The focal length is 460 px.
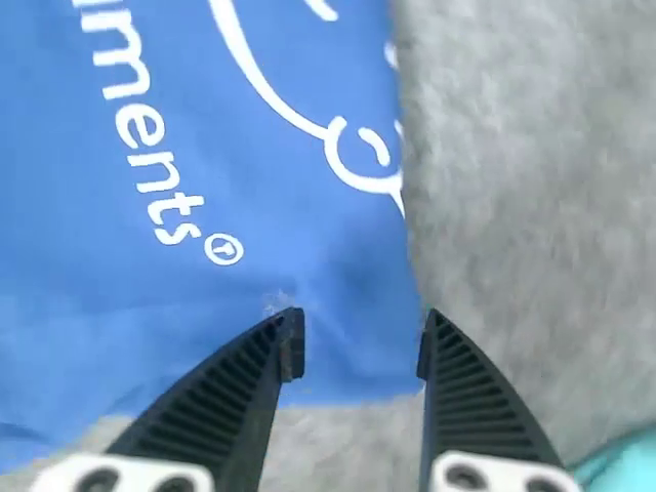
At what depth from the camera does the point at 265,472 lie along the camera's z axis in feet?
0.67

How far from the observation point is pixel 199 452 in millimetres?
81

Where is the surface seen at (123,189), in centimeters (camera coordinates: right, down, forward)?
(-7.3, -1.9, 15.7)

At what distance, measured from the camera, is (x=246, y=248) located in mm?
161

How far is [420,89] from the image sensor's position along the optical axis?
16.2 centimetres

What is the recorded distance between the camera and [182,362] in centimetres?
16.8

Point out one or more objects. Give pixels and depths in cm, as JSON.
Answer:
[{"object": "blue shirt", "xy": [206, 205], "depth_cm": 15.7}]

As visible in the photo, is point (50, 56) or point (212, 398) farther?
point (50, 56)

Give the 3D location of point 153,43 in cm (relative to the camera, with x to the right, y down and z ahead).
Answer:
(-6.0, -6.6, 15.2)

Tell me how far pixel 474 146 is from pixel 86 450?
0.651 feet

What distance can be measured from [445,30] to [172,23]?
0.294 ft

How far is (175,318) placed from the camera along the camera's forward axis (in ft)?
0.54

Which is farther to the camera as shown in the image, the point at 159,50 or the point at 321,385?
the point at 321,385

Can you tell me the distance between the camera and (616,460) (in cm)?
20.4

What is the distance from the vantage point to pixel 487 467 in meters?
0.07

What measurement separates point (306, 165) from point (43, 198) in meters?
0.09

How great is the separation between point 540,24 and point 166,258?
0.15 metres

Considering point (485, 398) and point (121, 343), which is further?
point (121, 343)
